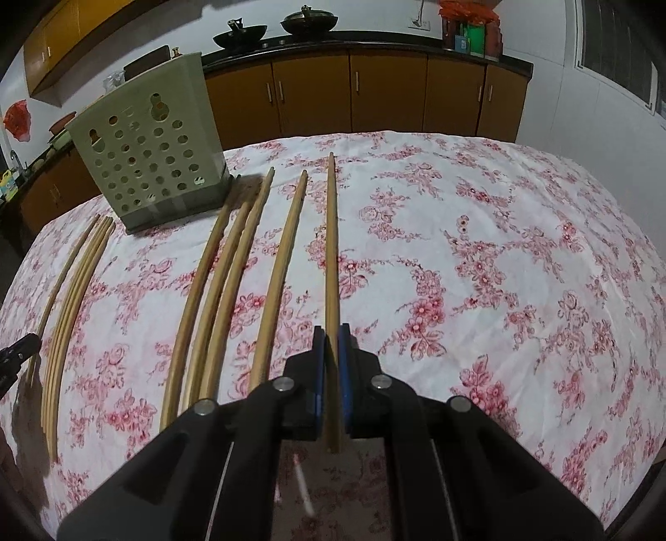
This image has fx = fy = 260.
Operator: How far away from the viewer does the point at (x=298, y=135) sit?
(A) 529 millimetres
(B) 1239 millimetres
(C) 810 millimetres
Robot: B
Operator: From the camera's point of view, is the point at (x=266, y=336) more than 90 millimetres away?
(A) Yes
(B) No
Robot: A
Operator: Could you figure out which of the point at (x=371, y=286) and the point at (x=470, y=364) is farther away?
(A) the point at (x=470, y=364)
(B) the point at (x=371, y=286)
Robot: B
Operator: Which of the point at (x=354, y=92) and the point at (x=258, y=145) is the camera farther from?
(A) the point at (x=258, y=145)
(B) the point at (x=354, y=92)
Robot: B
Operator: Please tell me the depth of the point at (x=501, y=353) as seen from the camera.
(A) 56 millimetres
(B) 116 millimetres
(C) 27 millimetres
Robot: B
